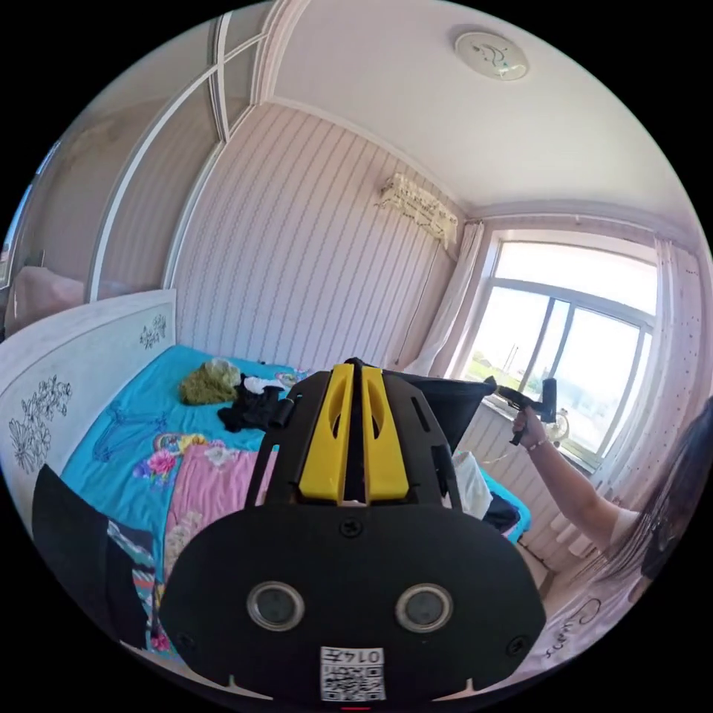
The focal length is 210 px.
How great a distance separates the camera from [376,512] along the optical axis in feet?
0.163

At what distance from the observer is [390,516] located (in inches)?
1.90
